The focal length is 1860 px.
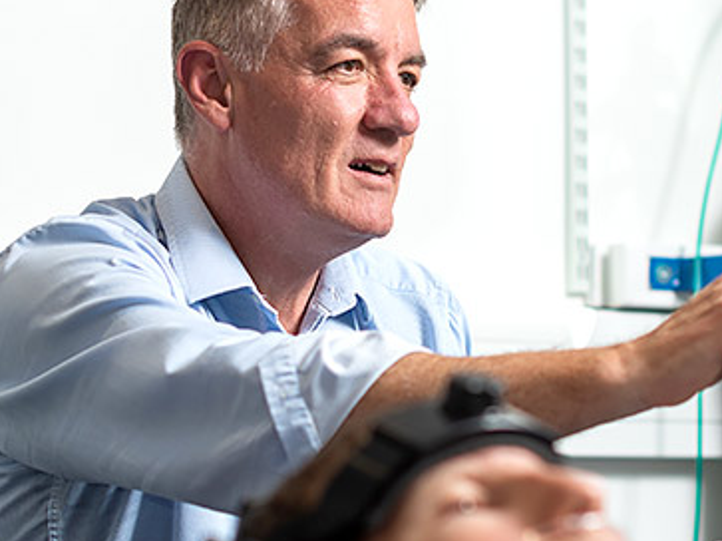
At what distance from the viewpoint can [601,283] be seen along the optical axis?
3.15 meters

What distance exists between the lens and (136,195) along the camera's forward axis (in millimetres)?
2667

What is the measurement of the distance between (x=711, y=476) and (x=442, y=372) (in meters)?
1.74

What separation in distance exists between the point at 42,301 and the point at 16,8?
33.5 inches

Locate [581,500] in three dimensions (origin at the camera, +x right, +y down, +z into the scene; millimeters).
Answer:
(125, 130, 1052)

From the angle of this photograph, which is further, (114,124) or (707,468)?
(707,468)

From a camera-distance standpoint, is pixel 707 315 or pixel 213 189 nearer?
pixel 707 315

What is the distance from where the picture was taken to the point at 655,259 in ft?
10.3

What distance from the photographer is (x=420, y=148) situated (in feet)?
9.84

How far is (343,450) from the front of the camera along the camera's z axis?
1.16 m

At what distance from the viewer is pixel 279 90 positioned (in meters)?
2.12

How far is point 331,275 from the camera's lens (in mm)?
2192

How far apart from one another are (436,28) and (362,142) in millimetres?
941

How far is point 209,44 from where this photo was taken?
2183 millimetres

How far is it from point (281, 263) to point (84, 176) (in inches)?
23.1

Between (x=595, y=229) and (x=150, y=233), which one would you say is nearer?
(x=150, y=233)

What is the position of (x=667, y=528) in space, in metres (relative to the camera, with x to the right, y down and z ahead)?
(0.52, 0.44, 3.20)

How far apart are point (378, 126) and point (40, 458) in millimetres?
576

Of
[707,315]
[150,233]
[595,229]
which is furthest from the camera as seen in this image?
[595,229]

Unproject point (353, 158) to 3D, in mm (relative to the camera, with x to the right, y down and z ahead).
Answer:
(-9, -127, 2114)

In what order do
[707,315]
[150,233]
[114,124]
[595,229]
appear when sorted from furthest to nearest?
1. [595,229]
2. [114,124]
3. [150,233]
4. [707,315]

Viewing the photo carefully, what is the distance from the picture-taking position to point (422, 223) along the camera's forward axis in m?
2.99

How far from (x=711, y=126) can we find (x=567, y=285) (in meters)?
0.42
